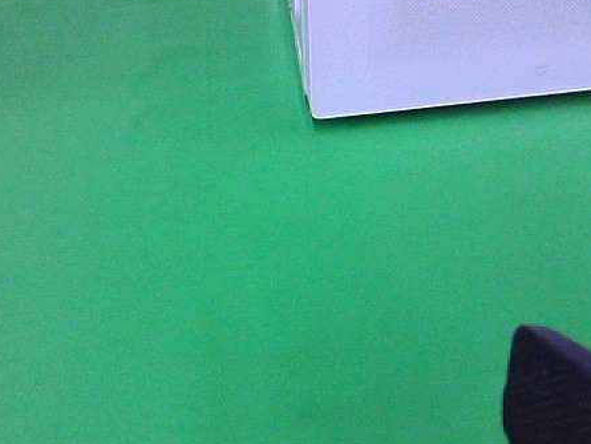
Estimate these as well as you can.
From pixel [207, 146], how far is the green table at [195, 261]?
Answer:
4.2 inches.
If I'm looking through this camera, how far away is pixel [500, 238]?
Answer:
17.0 inches.
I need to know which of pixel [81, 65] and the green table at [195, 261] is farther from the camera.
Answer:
Pixel [81, 65].
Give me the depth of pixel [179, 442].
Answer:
13.7 inches.
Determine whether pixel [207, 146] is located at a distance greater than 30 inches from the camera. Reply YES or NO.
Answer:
NO.
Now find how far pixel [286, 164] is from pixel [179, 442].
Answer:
8.3 inches.
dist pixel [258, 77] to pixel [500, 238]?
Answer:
9.2 inches.
